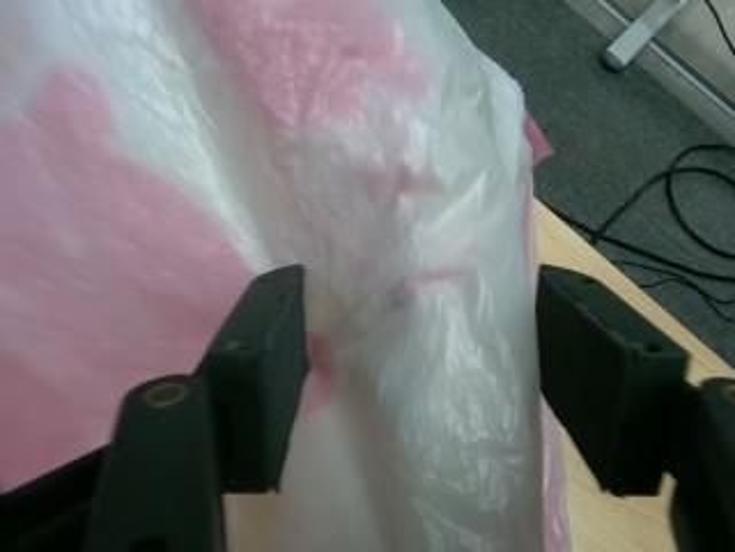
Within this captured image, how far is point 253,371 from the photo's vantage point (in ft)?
0.226

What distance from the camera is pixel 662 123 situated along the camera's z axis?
1312mm

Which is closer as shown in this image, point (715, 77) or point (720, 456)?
point (720, 456)

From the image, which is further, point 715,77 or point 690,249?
point 715,77

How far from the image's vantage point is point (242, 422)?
70 mm

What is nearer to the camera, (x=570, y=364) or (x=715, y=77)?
(x=570, y=364)

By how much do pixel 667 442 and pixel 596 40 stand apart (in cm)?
156.1

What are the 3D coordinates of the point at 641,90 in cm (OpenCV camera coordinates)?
(74.5, -50.2, 133.3)

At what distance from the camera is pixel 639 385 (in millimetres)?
69

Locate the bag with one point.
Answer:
(430, 263)

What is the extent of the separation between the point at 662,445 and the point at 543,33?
1.481m

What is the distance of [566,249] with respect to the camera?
0.399 meters

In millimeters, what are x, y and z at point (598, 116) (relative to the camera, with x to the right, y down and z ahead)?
(596, -412, 1272)

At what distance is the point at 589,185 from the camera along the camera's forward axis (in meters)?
1.199

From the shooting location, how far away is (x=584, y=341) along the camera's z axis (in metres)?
0.080

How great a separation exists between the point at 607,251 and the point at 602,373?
1.203 meters

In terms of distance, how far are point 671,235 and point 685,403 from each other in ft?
4.405

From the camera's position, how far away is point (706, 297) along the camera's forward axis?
46.15 inches
